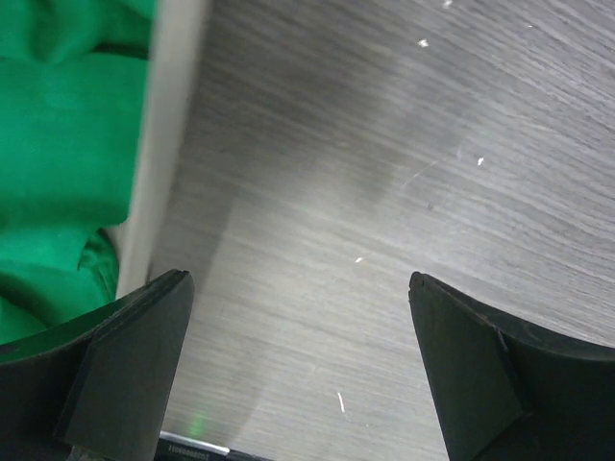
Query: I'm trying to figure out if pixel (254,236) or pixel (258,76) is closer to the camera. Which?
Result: Pixel (258,76).
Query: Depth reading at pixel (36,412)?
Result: 6.3cm.
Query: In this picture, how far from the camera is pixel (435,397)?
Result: 12.0cm.
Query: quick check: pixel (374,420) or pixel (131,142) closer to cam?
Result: Pixel (131,142).
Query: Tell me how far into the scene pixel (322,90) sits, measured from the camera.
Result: 14.9cm.
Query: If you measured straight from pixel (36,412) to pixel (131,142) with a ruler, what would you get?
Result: 12.7cm.
